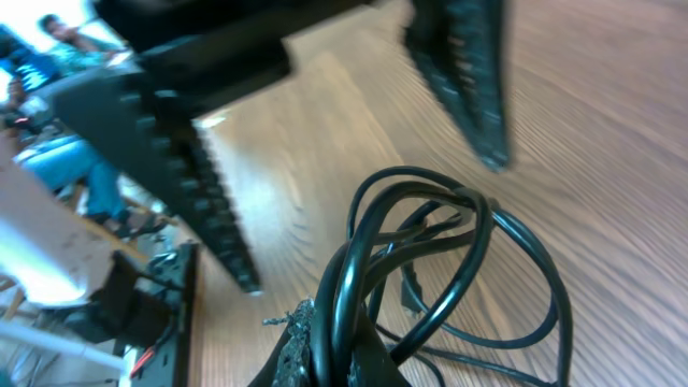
Question: What's the camera depth reading for pixel (342, 242)? No need to be exact.
Answer: 45 centimetres from the camera.

Question: Does pixel (344, 39) lie beyond 100 centimetres of the camera? (Y/N)
Answer: N

Question: Check whether pixel (557, 42) lies at a greater depth than pixel (654, 346). (Y/N)
Answer: Y

Question: From where the camera stands, is pixel (112, 181) or pixel (75, 226) closer?
Answer: Pixel (75, 226), by the look of it.

Question: camera to pixel (636, 286) distance pls
No need to be exact.
Answer: I'd say 28 centimetres.

